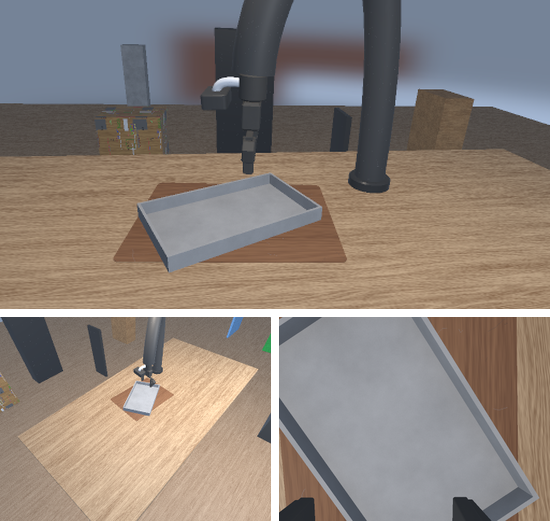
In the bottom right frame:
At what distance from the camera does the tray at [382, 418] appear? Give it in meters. roughly 0.195 m
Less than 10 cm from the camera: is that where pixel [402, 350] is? no
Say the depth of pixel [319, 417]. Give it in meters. roughly 0.188 m
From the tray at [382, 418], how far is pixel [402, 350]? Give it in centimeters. roughly 7.4 cm
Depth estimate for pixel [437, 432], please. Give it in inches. roughly 7.9 in
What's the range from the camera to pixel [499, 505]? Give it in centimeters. roughly 20.3 cm
